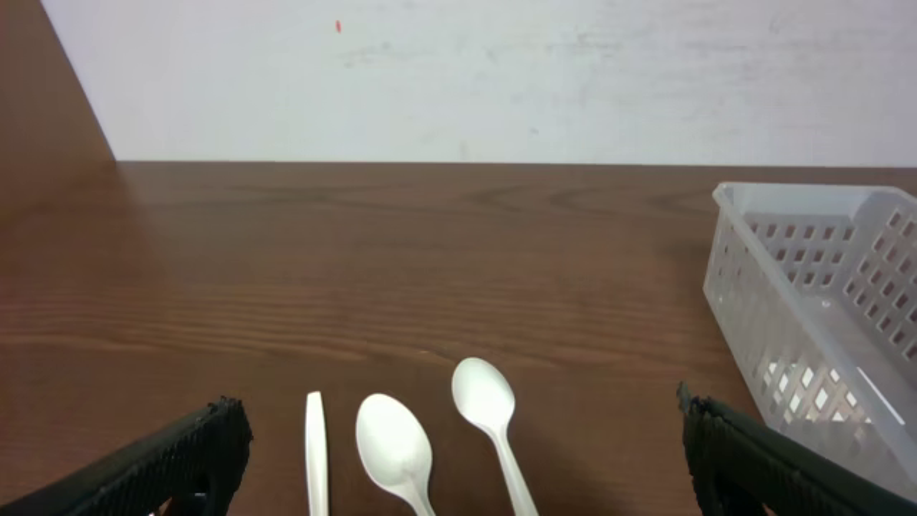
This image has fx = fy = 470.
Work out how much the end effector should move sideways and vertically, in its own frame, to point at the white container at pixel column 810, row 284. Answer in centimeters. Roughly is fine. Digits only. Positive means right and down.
(+27, +10)
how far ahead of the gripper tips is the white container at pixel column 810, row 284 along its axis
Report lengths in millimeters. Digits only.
240
